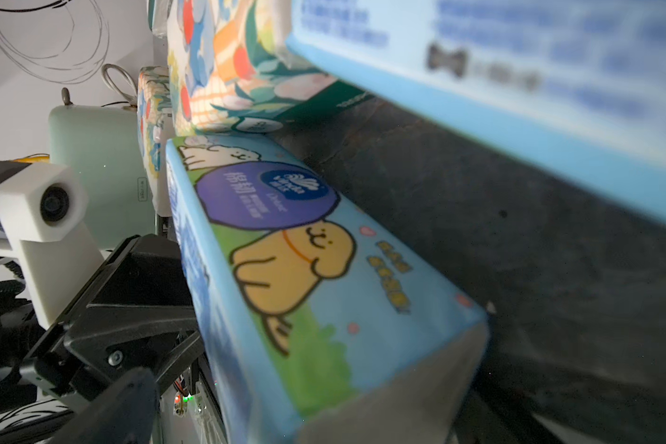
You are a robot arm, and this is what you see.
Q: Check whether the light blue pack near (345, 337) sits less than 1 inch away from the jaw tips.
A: No
